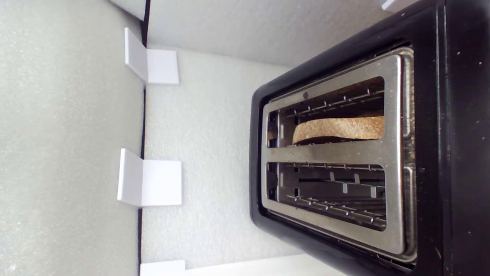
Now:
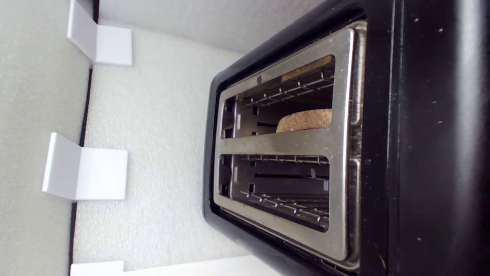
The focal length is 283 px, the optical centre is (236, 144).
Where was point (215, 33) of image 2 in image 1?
[251, 49]
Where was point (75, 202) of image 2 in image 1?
[140, 208]
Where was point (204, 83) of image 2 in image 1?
[243, 96]
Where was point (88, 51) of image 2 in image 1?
[142, 74]
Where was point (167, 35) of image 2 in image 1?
[207, 54]
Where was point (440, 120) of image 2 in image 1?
[483, 136]
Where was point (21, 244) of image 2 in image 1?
[103, 247]
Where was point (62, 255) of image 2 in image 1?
[133, 256]
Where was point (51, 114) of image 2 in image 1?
[119, 132]
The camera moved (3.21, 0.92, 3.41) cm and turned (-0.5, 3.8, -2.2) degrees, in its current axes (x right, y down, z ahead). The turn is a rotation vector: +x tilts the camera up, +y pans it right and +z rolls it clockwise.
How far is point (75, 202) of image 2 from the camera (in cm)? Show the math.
In image 1: (140, 208)
Lens distortion: small
Without the rotation = (140, 208) rotated by (0.5, -3.8, 2.2) degrees = (116, 203)
Parallax in x = 116 − 75 = 41 px
Pixels from centre = 116 − 236 = -120 px
Depth = (focal length × move right − pixels from centre × move ahead) / parallax = (283 × 3.21 − (-120) × 3.41) / 41 = (908.43 − (-409.2)) / 41 = 1317.63 / 41 = 32.1 cm
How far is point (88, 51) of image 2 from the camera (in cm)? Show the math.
In image 1: (142, 74)
Lens distortion: small
Without the rotation = (142, 74) rotated by (0.5, -3.8, 2.2) degrees = (123, 66)
Parallax in x = 123 − 88 = 35 px
Pixels from centre = 123 − 236 = -113 px
Depth = (focal length × move right − pixels from centre × move ahead) / parallax = (283 × 3.21 − (-113) × 3.41) / 35 = (908.43 − (-385.33)) / 35 = 1293.76 / 35 = 37.0 cm
